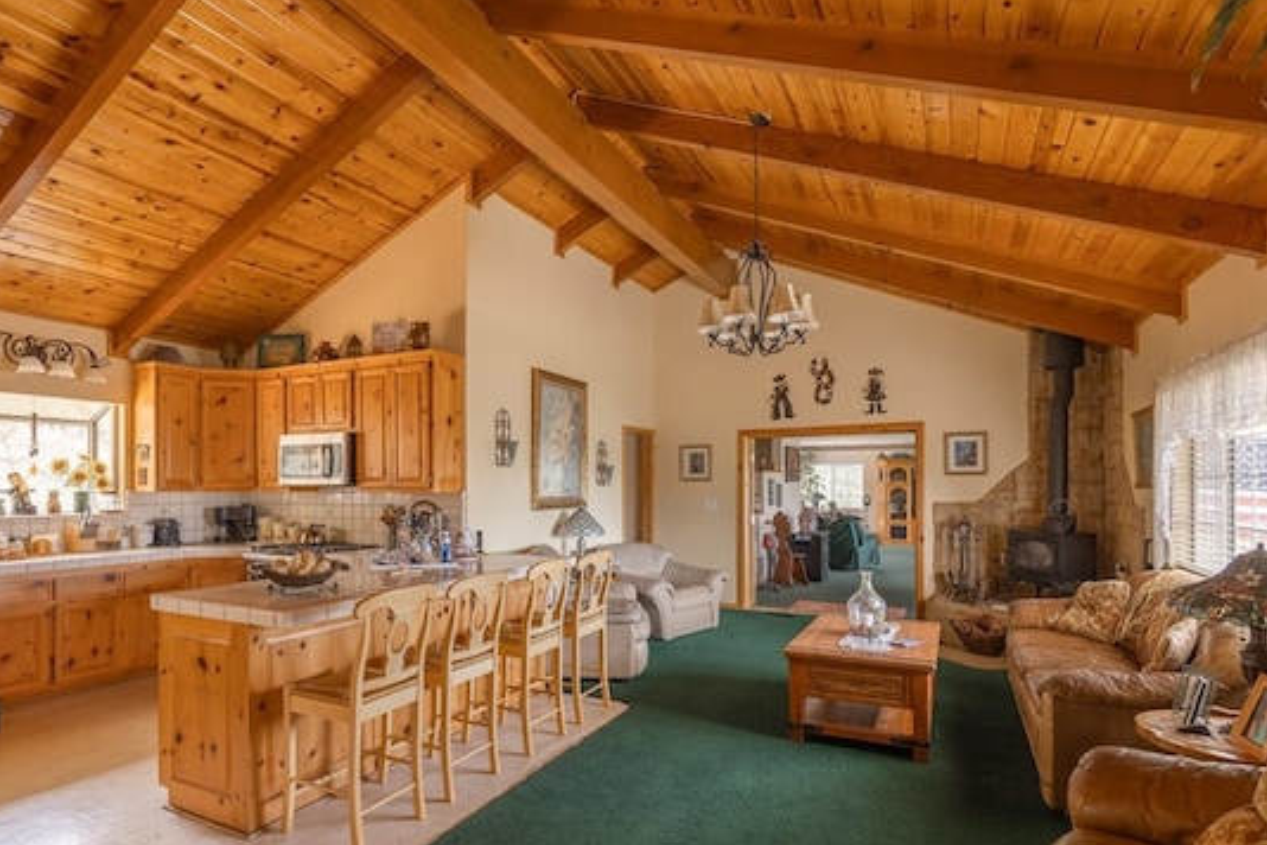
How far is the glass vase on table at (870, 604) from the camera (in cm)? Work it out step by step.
Edge pixels: (864, 570), (869, 638)
Physical size ≈ 40.7 cm
Size in the image = √((869 − 864)² + (638 − 570)²) = 68 px
Focal length ≈ 720 px
Depth = focal length × physical size ÷ size in the image = 720 × 40.7 ÷ 68 = 430.9 cm
